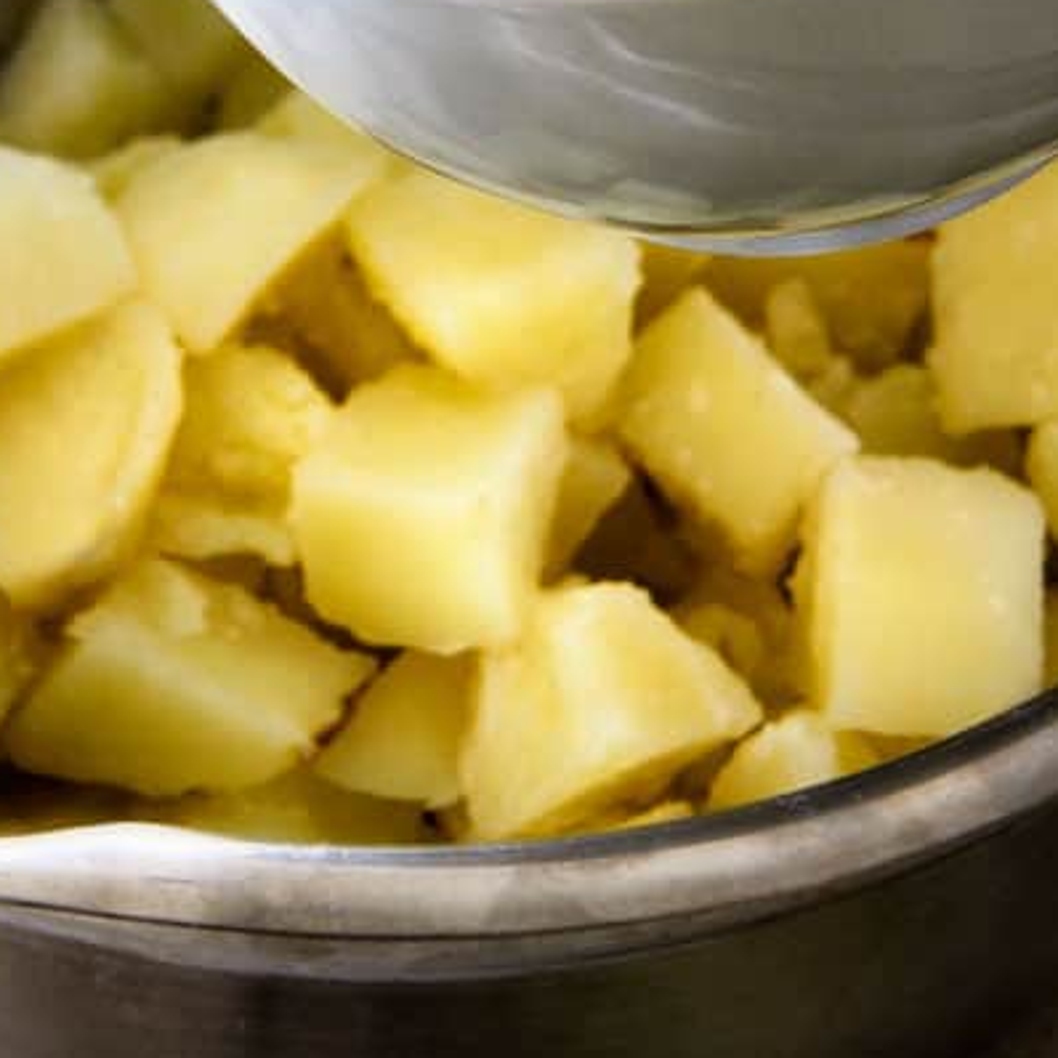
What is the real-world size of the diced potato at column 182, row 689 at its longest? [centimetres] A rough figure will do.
4
